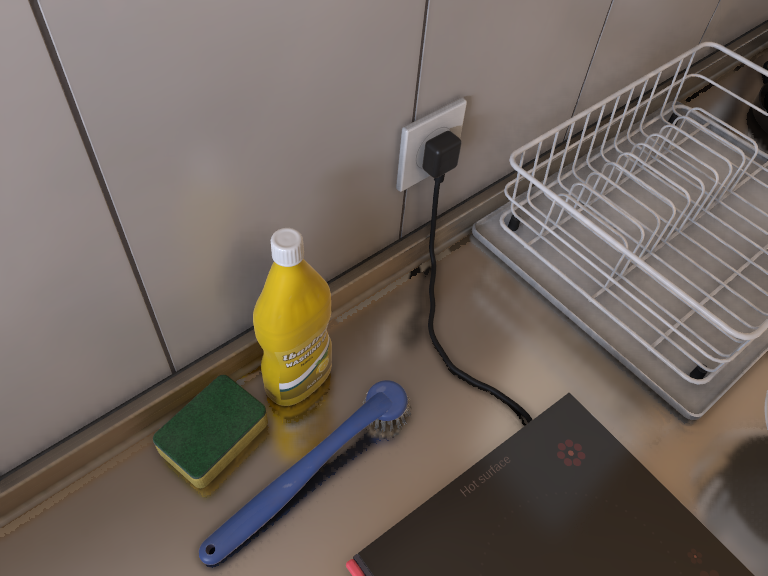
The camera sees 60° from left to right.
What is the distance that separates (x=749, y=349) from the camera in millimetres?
770

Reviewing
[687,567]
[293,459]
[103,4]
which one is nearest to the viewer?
[103,4]

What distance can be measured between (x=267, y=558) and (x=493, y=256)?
0.441m

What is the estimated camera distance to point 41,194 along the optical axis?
438 mm

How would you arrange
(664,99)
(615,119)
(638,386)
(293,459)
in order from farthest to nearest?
(664,99) > (615,119) > (638,386) > (293,459)

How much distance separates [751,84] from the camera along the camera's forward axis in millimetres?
1097

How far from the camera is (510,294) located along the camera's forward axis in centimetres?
80.2

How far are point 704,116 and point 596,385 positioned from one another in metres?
0.506

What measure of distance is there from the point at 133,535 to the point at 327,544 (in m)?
0.177

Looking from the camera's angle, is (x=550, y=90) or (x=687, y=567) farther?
(x=550, y=90)

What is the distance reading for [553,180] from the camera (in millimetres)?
923

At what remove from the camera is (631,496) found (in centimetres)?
60.6

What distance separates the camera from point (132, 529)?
2.006 feet

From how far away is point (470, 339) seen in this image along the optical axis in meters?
0.760

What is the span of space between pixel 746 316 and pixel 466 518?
453mm

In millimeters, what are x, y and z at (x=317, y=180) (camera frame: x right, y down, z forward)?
(-62, -100, 620)

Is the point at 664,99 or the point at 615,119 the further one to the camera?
the point at 664,99

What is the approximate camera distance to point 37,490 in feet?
2.025

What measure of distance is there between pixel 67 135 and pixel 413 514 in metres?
0.406

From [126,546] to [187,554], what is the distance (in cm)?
5.6

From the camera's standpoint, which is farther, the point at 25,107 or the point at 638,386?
the point at 638,386

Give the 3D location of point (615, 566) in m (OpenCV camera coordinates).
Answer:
(0.197, 0.237, 0.568)

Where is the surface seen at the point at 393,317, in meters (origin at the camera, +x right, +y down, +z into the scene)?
(0.011, 0.034, 0.772)
